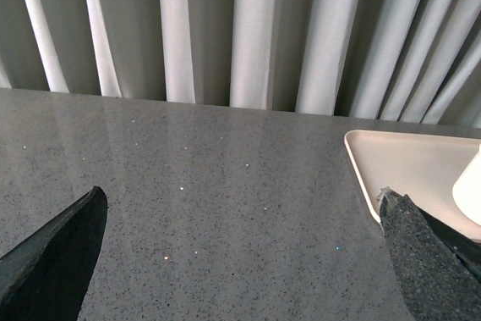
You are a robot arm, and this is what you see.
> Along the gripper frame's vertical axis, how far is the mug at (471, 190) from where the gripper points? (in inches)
down by 7.6
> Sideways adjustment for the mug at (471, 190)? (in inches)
right by 11.9
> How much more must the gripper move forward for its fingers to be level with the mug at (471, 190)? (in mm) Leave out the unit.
230
